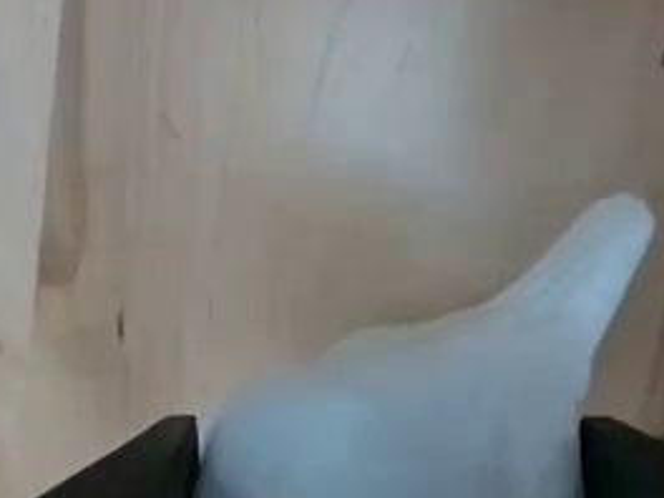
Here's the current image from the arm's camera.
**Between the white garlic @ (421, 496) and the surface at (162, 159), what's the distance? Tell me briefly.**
I'd say 6.8 cm.

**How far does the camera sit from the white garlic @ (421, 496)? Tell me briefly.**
9.7 cm.

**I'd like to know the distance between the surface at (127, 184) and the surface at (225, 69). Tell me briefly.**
roughly 2.5 cm

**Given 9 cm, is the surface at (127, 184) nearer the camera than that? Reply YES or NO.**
NO

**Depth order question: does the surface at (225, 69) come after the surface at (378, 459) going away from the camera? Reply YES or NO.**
YES

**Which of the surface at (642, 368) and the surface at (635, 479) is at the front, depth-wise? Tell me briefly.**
The surface at (635, 479) is nearer the lens.

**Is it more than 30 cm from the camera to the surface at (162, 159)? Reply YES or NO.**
NO

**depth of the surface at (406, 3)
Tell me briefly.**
Roughly 12.0 cm.

